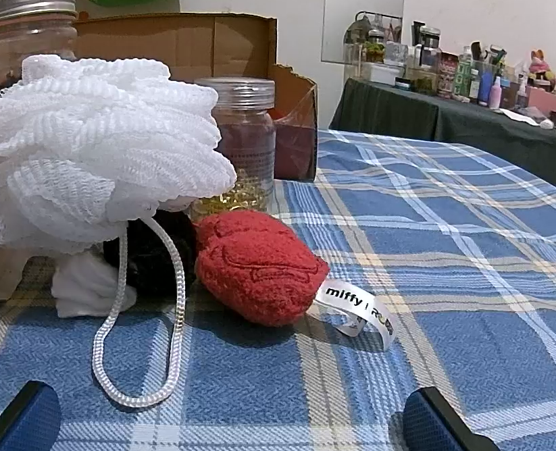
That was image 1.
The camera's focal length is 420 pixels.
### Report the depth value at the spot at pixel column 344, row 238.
Roughly 21.8 centimetres.

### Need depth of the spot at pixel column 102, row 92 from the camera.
Roughly 11.6 centimetres.

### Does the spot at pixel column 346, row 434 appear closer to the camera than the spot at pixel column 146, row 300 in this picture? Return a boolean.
True

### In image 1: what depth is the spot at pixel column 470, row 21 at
Roughly 138.1 centimetres.

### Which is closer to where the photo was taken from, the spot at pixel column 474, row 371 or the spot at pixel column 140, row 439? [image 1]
The spot at pixel column 140, row 439.

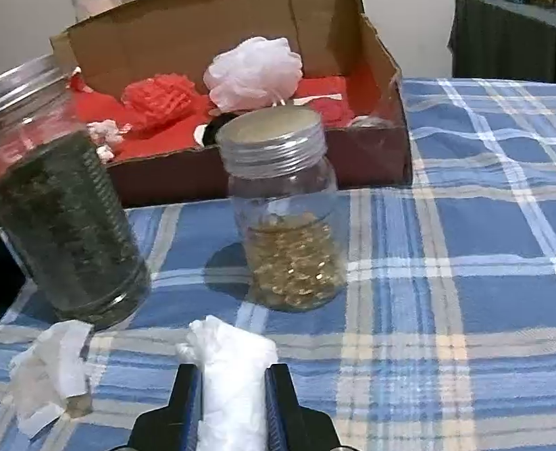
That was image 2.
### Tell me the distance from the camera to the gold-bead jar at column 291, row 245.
Roughly 16.5 centimetres.

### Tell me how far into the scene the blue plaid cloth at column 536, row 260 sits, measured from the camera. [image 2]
Roughly 17.6 centimetres.

